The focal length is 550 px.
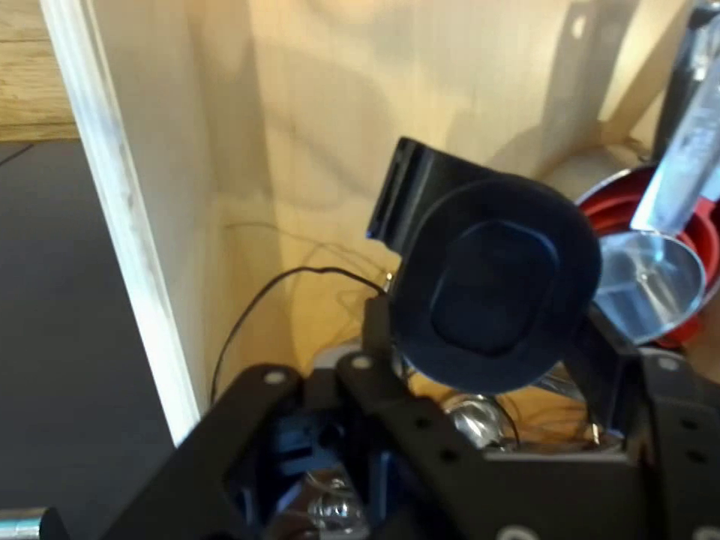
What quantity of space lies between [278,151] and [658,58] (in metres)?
0.167

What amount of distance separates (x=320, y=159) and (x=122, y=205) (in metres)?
0.104

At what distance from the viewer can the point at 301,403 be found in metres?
0.115

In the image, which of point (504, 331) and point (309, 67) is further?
point (309, 67)

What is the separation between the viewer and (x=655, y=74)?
0.232 meters

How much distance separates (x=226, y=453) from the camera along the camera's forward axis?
9.3cm

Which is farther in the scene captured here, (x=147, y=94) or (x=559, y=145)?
(x=559, y=145)

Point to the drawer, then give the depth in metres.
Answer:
[125, 213], 0.168 metres

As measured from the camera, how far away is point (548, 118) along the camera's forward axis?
24.2 centimetres

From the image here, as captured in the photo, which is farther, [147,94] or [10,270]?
[10,270]

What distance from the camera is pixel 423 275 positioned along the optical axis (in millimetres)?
148

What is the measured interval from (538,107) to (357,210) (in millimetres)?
93

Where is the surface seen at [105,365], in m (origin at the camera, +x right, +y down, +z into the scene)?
(-0.185, 0.070, 0.407)

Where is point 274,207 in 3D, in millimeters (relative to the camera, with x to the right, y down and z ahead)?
(-40, -30, 261)

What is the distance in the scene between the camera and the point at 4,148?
1004 millimetres

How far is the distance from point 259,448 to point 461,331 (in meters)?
0.074

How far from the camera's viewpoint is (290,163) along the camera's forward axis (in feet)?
0.825

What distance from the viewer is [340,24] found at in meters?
0.223
